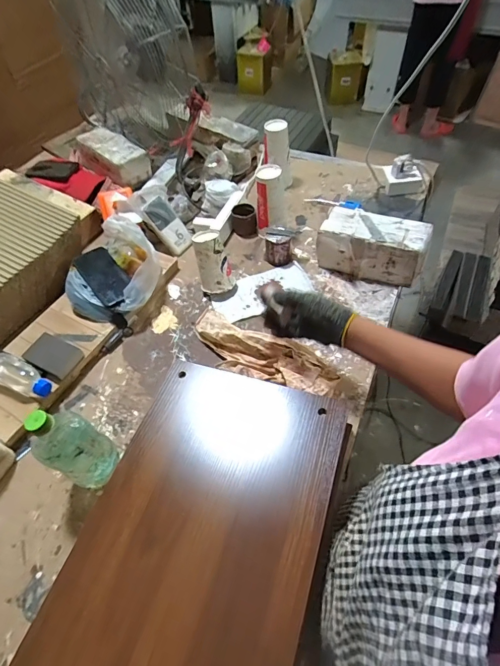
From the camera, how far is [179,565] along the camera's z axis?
1.592 ft

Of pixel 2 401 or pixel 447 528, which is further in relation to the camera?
pixel 2 401

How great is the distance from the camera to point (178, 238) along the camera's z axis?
0.99 meters

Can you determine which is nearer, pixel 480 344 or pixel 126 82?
pixel 126 82

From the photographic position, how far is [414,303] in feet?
5.43

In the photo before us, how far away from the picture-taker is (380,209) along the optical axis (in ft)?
3.33

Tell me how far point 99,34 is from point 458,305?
160.5 centimetres

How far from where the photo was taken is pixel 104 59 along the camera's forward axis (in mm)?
1018

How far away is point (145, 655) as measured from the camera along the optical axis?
431mm

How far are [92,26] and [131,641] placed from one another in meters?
1.33

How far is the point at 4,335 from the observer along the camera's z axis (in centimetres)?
83.9

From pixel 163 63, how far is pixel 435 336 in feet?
4.58

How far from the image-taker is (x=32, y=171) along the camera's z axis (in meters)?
1.14

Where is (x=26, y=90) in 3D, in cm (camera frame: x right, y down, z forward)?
(-93.2, -101.4, 157.6)

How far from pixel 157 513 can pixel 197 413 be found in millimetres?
160

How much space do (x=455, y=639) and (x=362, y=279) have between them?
74.8cm

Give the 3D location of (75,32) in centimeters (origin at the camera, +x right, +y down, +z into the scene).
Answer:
(-48.6, -83.6, 104.9)

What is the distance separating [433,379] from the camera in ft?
1.68

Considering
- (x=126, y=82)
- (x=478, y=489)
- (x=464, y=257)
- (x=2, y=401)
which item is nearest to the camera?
(x=478, y=489)

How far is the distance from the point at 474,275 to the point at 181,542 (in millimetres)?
1691

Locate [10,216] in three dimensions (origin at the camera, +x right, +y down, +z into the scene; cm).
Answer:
(-57.4, -27.8, 90.3)

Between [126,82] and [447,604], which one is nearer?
[447,604]

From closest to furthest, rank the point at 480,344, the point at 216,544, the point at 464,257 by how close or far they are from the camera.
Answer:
the point at 216,544 → the point at 480,344 → the point at 464,257
